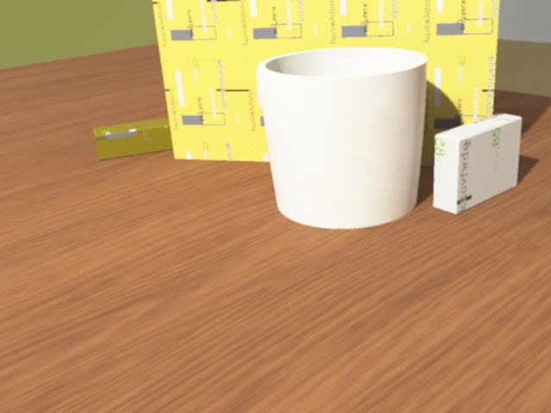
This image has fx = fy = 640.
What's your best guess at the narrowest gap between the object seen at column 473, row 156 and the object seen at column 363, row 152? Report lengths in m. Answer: Approx. 0.007 m
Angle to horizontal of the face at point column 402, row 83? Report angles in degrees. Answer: Approx. 89 deg
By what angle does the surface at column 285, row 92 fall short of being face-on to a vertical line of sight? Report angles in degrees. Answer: Approx. 89 deg
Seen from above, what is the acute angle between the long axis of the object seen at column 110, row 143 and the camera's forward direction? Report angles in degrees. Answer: Approx. 75 deg
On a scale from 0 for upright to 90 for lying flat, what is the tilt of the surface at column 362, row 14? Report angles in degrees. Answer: Approx. 0 deg
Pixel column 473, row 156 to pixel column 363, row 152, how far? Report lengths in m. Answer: Approx. 0.059 m
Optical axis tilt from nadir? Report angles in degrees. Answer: Approx. 68 deg
